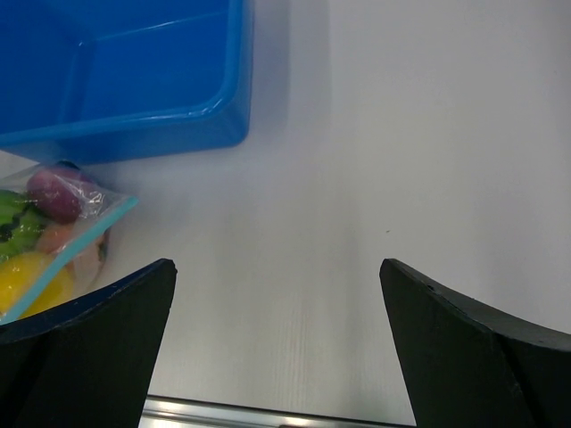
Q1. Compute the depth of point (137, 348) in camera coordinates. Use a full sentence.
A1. The distance from the camera to point (137, 348) is 110 millimetres.

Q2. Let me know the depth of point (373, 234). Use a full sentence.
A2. In this image, the depth of point (373, 234) is roughly 398 millimetres.

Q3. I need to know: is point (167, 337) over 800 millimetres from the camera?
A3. no

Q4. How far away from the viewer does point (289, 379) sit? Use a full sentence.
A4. The z-distance from the camera to point (289, 379) is 374 millimetres.

